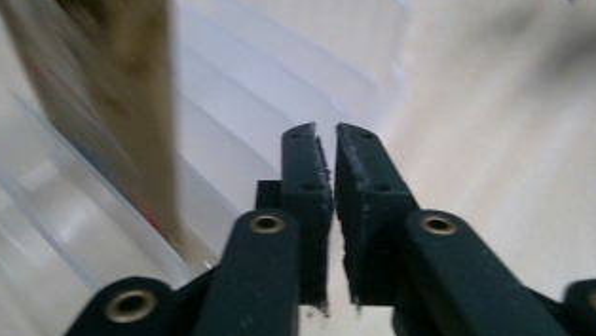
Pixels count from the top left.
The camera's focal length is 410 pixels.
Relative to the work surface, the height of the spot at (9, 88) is 3 centimeters.
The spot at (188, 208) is 0 centimeters above the work surface.
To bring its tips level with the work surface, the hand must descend 12 centimeters.
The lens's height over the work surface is 22 centimeters.
